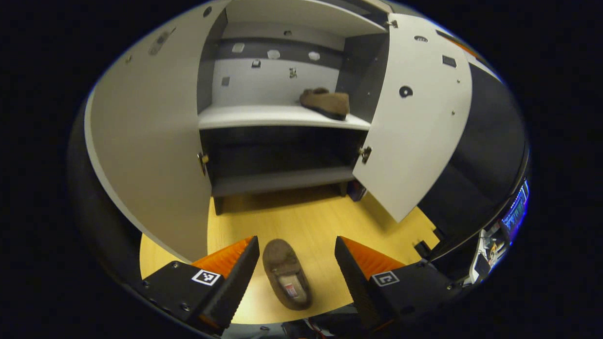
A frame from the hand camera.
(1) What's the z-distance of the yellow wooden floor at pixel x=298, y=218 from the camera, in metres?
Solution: 0.459 metres
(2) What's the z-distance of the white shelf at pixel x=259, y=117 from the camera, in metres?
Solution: 0.313 metres
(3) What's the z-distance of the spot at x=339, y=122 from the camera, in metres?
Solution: 0.358 metres
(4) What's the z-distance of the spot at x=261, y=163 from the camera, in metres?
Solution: 0.503 metres
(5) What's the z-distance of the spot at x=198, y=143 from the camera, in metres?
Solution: 0.288 metres
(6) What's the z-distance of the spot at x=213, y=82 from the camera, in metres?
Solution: 0.424 metres
